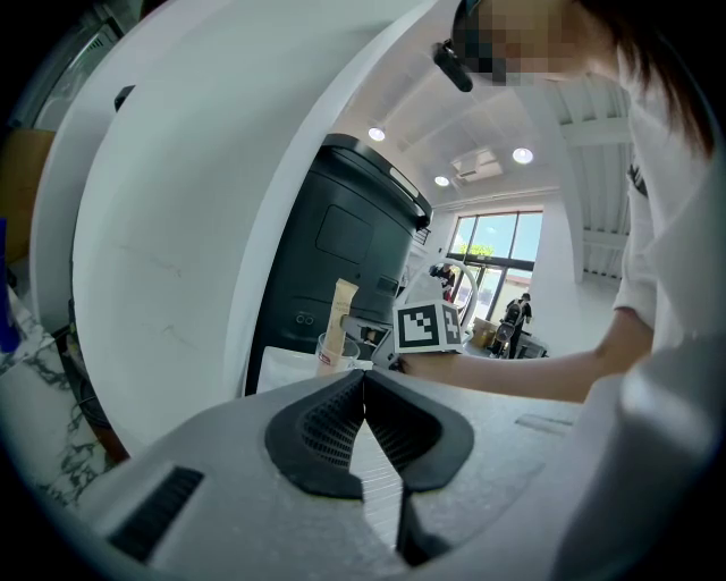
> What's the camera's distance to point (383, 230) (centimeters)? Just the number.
52.3
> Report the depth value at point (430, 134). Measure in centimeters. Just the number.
370.2
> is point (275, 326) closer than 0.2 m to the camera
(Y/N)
N.
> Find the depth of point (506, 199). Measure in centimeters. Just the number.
394.3
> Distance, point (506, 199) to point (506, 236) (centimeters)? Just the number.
115.2
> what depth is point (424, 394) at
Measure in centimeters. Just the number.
7.2
